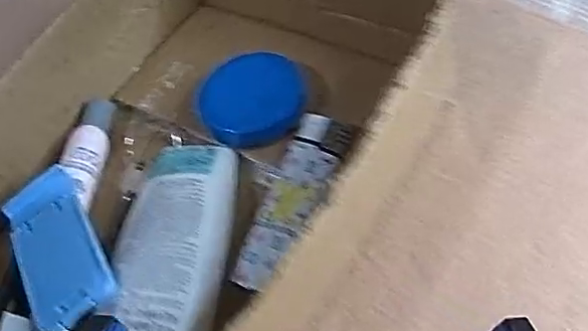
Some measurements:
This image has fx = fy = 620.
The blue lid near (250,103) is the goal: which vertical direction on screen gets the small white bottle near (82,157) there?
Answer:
up
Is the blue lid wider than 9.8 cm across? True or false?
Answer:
false
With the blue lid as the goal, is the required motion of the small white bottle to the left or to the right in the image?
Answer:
right
